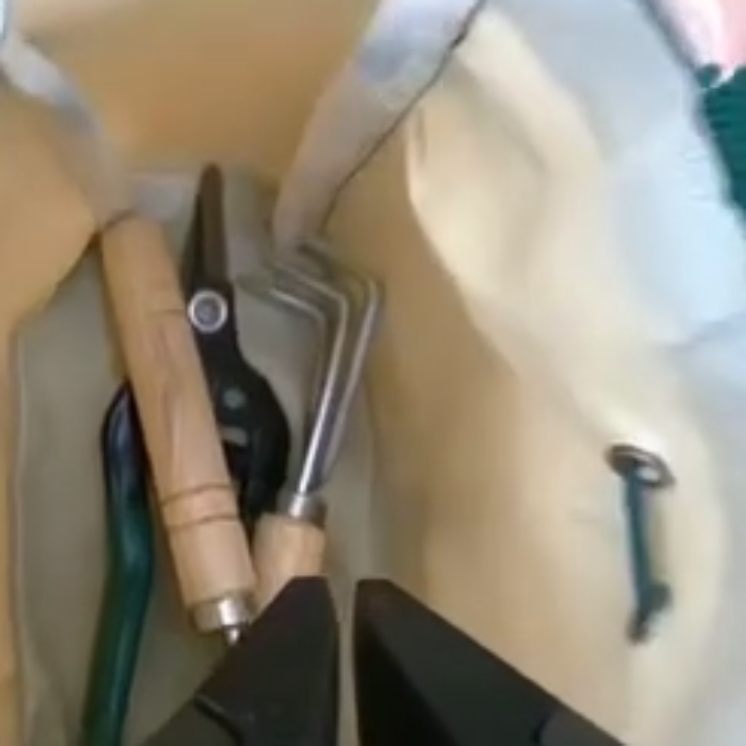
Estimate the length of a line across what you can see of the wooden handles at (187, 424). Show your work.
True size ≈ 1.7 cm
Opposite edges: (144, 436), (214, 418)
Apparent size = √((214 - 144)² + (436 - 418)²) = 72 px
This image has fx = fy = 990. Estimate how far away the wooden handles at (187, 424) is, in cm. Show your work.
Distance = focal length × true size / apparent size = 990 × 1.7 / 72 = 23.4 cm
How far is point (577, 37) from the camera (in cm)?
13.0
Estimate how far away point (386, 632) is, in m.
0.091
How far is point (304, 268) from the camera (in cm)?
24.1
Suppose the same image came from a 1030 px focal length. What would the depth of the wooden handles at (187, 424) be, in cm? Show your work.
Distance = focal length × true size / apparent size = 1030 × 1.7 / 72 = 24.3 cm
